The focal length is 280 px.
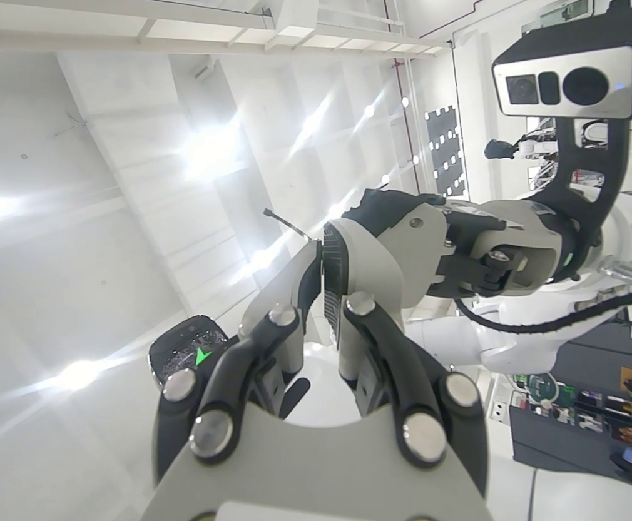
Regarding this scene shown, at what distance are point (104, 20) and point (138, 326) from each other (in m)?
2.491

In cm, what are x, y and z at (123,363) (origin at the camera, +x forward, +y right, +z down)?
(271.5, -178.5, 94.0)

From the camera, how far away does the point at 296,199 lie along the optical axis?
3.933 meters

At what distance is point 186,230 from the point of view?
9.610 ft

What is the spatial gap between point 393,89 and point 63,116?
5.406 m

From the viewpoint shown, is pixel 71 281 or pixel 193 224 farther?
pixel 193 224

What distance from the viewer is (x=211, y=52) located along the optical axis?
8.518 ft

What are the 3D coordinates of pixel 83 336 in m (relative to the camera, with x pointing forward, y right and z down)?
(2.468, -1.970, 0.630)

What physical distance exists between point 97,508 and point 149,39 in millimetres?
4016

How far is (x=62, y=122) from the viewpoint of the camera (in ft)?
7.448

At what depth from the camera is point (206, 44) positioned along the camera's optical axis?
8.052 feet

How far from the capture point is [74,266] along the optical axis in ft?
7.887

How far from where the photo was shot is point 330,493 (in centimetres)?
5.8

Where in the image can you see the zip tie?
[287, 223]

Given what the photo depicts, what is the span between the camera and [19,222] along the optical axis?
2.091m

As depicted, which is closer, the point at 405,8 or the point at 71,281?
the point at 71,281

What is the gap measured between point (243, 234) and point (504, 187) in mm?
5479

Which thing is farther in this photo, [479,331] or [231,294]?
[231,294]

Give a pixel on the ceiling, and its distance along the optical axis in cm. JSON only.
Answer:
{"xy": [22, 116], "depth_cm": 211.8}
